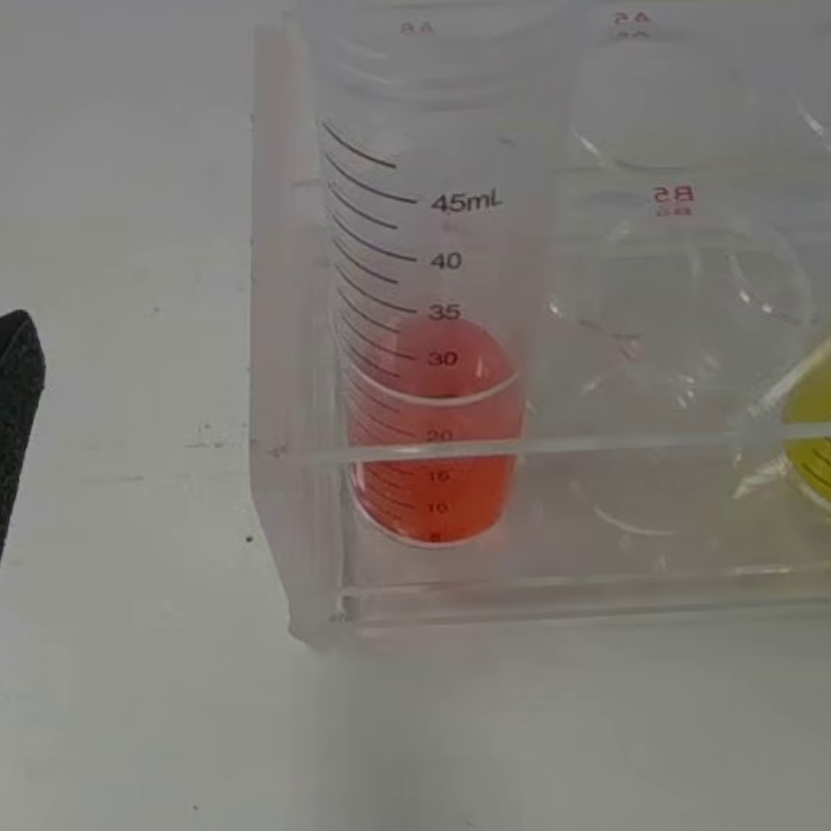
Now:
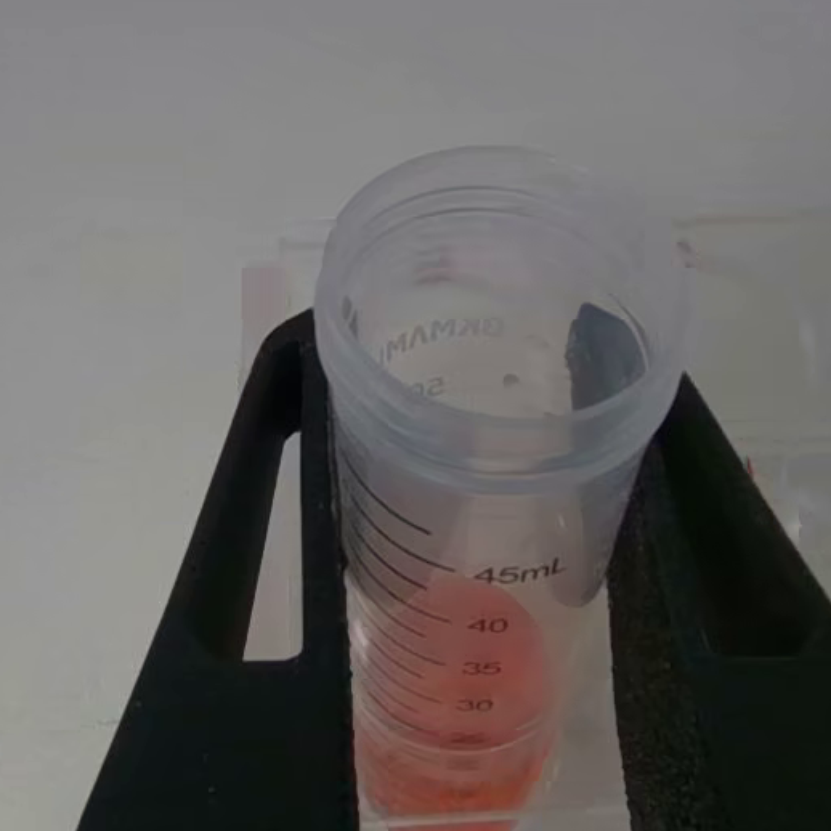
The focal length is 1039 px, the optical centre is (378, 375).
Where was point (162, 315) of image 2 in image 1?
[166, 117]
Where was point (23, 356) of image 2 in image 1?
[38, 155]
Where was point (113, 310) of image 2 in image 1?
[119, 113]
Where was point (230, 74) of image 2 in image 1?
out of view
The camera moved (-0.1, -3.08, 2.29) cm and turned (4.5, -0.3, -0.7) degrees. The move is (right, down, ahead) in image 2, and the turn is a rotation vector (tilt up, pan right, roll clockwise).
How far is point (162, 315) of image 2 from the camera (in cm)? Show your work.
In image 1: (166, 117)
Lens distortion: small
Without the rotation = (166, 117) rotated by (-4.5, 0.3, 0.7) degrees = (178, 200)
Disparity in y = 200 − 315 = -115 px
Pixels from centre = 200 − 375 = -175 px
Depth = (focal length × move down − pixels from centre × move ahead) / disparity = (1039 × (-3.08) − (-175) × 2.29) / (-115) = (-3200.12 − (-400.75)) / (-115) = -2799.37 / (-115) = 24.3 cm
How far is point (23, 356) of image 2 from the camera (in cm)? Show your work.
In image 1: (38, 155)
Lens distortion: small
Without the rotation = (38, 155) rotated by (-4.5, 0.3, 0.7) degrees = (51, 235)
Disparity in y = 235 − 356 = -121 px
Pixels from centre = 235 − 375 = -140 px
Depth = (focal length × move down − pixels from centre × move ahead) / disparity = (1039 × (-3.08) − (-140) × 2.29) / (-121) = (-3200.12 − (-320.6)) / (-121) = -2879.52 / (-121) = 23.8 cm
